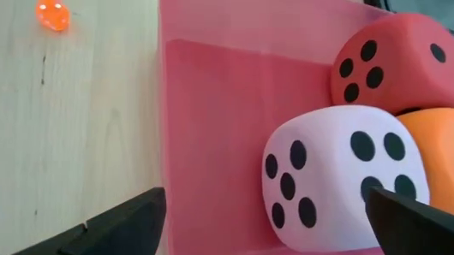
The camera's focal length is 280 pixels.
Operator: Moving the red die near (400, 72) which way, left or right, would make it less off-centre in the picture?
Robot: left
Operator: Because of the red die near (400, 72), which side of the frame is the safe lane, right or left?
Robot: left
